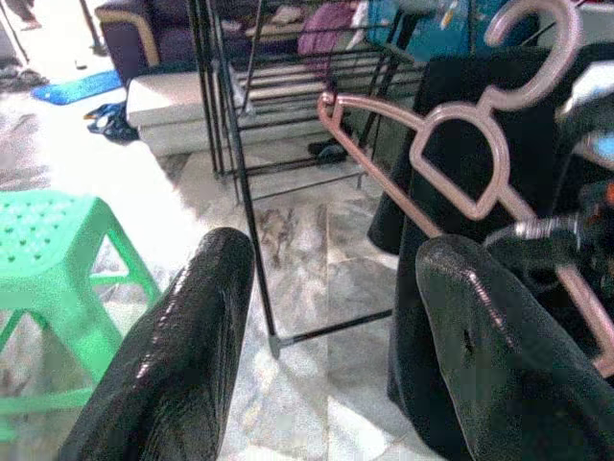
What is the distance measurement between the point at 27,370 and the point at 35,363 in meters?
0.020

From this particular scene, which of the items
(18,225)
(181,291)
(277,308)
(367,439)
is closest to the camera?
(181,291)

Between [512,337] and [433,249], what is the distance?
0.033 metres

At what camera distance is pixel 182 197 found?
4.710ft

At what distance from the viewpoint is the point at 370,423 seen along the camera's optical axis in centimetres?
81.4

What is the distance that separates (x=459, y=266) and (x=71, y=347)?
2.466 ft

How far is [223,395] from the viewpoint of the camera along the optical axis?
73 mm

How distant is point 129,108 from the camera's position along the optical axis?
1520 mm

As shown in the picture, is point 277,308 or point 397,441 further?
point 277,308

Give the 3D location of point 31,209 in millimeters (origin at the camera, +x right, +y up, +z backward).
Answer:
(-494, 35, -681)

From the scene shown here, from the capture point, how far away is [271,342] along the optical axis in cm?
92.7

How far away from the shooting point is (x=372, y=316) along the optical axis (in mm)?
1007

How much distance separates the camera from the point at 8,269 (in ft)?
1.885

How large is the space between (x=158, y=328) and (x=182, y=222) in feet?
4.370

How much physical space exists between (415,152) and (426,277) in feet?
1.168

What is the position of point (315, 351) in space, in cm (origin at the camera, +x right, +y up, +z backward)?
(0.8, -29.1, -93.8)

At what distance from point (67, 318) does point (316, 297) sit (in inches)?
23.55

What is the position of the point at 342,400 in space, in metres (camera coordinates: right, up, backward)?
(0.065, -0.370, -0.849)

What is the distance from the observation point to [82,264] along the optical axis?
0.632 m

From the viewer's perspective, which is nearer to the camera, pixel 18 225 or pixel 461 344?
pixel 461 344

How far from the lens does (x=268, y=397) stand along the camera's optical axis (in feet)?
2.801

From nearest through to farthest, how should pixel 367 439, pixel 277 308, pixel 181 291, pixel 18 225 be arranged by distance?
1. pixel 181 291
2. pixel 18 225
3. pixel 367 439
4. pixel 277 308
